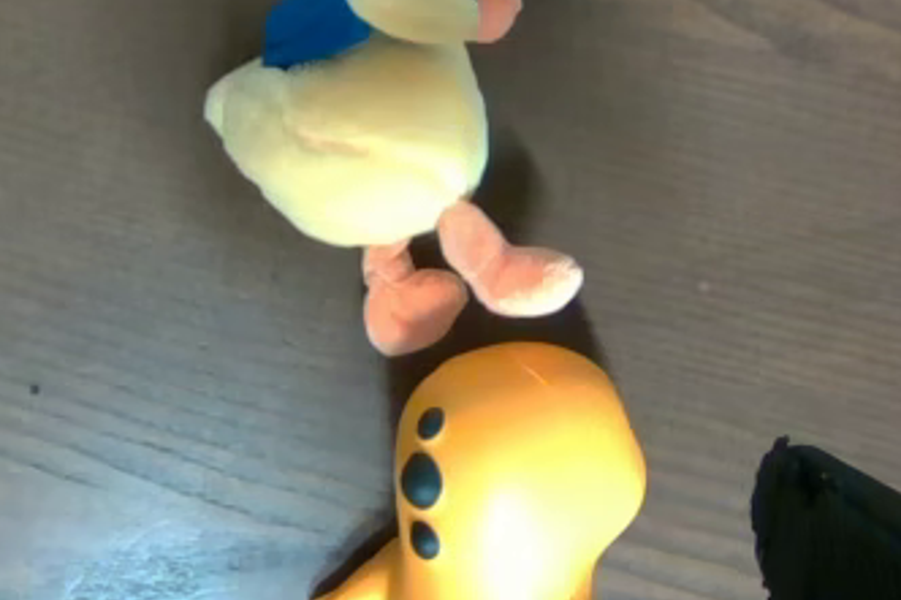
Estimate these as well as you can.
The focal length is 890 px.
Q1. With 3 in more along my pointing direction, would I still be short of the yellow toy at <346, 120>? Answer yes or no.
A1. Yes.

